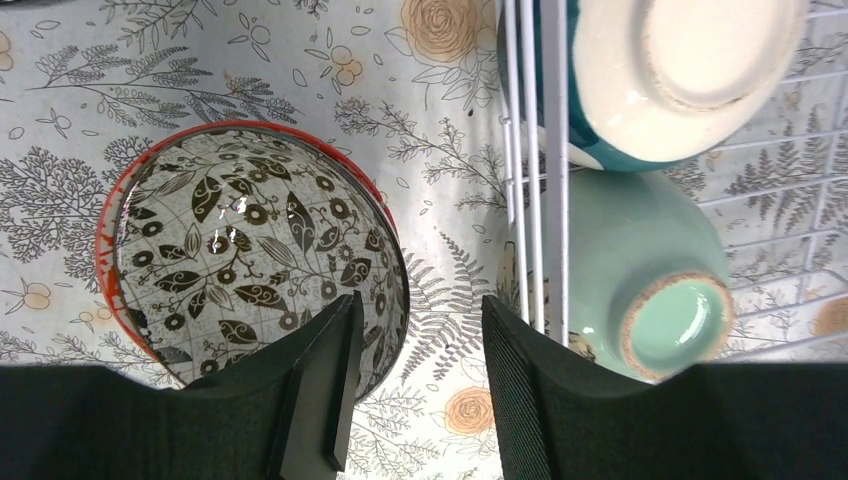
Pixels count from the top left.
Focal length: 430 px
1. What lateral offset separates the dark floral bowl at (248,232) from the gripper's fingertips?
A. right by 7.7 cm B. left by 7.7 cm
B
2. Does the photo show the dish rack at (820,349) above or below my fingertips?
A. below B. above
A
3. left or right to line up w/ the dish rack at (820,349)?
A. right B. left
A
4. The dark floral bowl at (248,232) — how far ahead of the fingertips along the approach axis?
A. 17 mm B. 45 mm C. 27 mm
B
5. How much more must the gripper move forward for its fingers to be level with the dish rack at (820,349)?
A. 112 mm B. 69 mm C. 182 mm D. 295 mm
B
